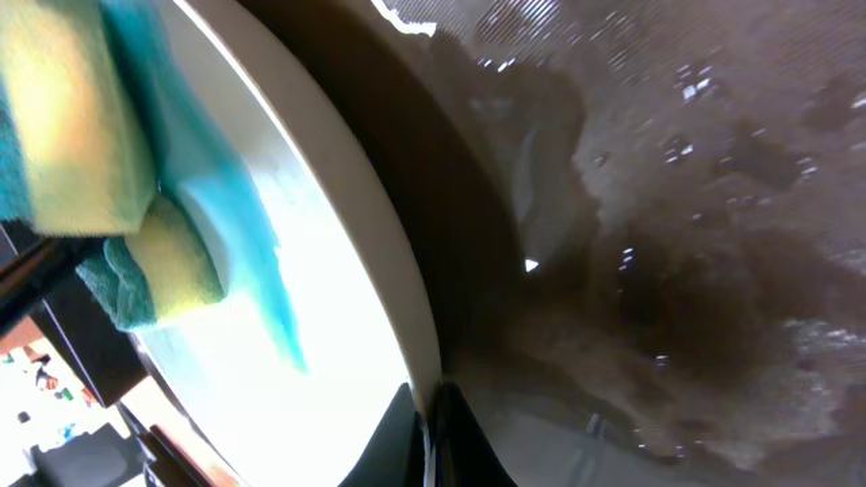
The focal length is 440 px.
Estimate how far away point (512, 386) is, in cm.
9.2
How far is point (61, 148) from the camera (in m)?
0.110
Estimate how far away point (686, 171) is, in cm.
5.6
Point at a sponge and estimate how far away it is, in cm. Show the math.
Location: (152, 279)
Edge pixels: (104, 309), (201, 240)
Apparent size = √((201 − 104)² + (309 − 240)²) = 119 px
Physical size ≈ 3.9 cm
Distance = focal length × physical size ÷ apparent size = 440 × 3.9 ÷ 119 = 14.4 cm
